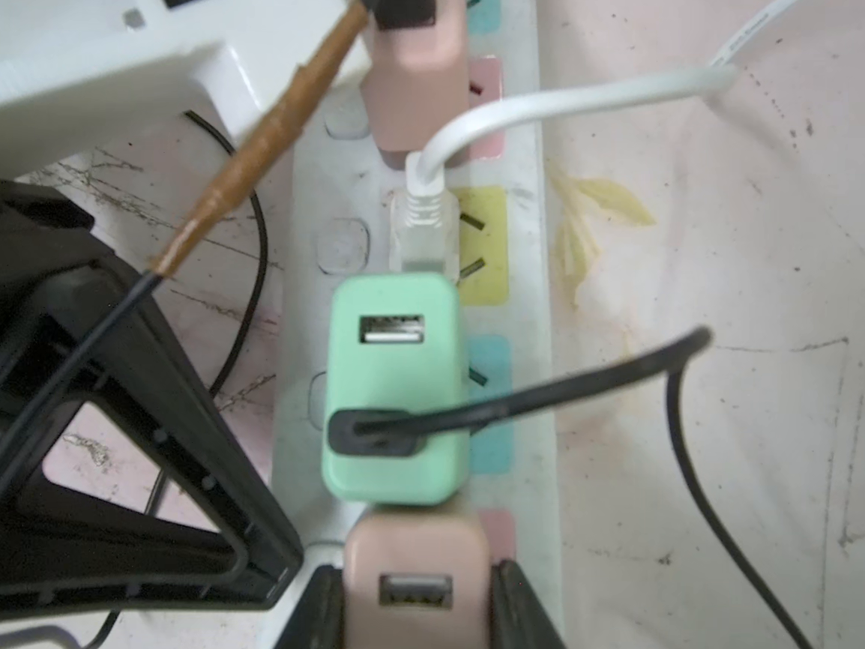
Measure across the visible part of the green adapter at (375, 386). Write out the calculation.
Physical size ~ 2.5 cm
Edge pixels: (326, 384), (466, 391)
Size in pixels = sqrt((466 - 326)**2 + (391 - 384)**2) = 140 px
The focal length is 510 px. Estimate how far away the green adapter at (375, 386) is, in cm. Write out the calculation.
Depth = focal length * physical size / size in pixels = 510 * 2.5 / 140 = 9.1 cm
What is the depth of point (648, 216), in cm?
17.3
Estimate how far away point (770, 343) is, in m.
0.16
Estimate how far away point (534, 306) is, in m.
0.14
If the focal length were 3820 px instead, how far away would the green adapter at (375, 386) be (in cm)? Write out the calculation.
Depth = focal length * physical size / size in pixels = 3820 * 2.5 / 140 = 68.2 cm
